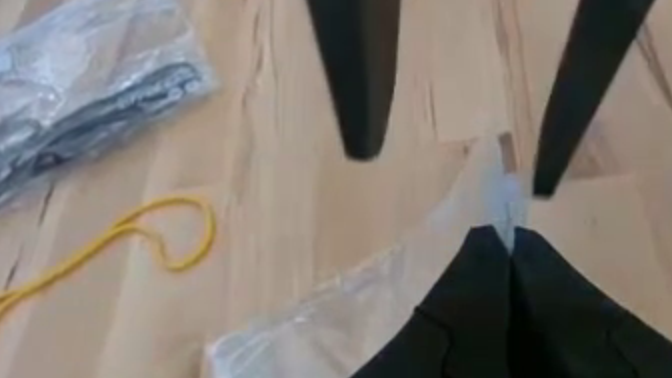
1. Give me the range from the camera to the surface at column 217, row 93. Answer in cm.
roughly 35.3 cm
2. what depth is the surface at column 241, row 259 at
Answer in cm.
roughly 28.7 cm
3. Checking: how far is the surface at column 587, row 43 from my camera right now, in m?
roughly 0.104 m
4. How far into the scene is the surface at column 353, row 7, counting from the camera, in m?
roughly 0.115 m
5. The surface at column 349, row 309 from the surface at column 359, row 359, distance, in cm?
roughly 2.1 cm
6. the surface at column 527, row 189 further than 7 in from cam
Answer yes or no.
yes
